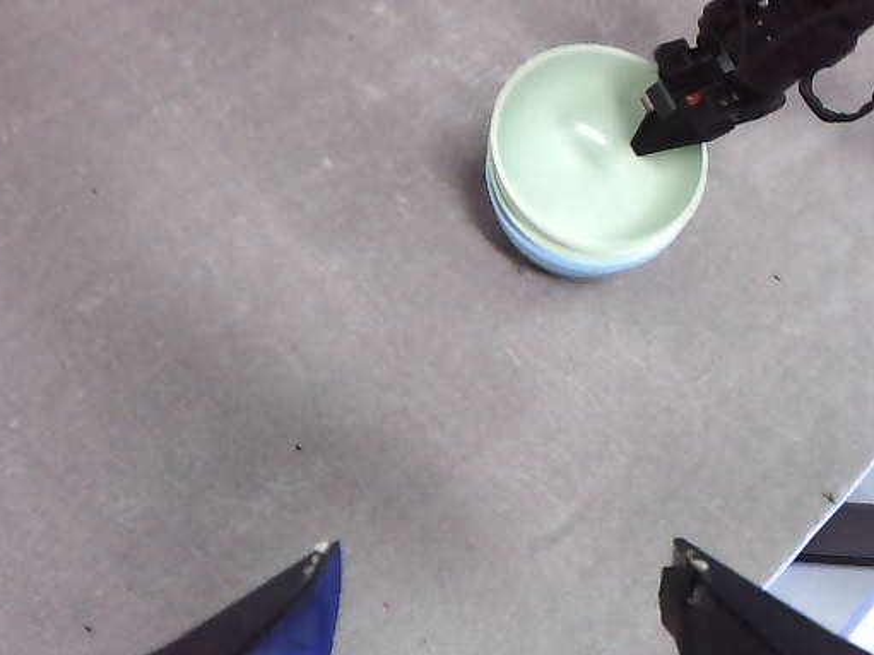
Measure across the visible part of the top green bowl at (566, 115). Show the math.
Actual size ≈ 14.4 cm
Opposite edges: (533, 57), (650, 246)
Apparent size = sqrt((650 - 533)^2 + (246 - 57)^2) = 222 px
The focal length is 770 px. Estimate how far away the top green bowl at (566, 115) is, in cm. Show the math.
Depth = focal length * actual size / apparent size = 770 * 14.4 / 222 = 49.9 cm
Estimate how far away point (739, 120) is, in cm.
48.8
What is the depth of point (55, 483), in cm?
45.5
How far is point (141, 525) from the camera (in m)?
0.449
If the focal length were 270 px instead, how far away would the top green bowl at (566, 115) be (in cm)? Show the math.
Depth = focal length * actual size / apparent size = 270 * 14.4 / 222 = 17.5 cm
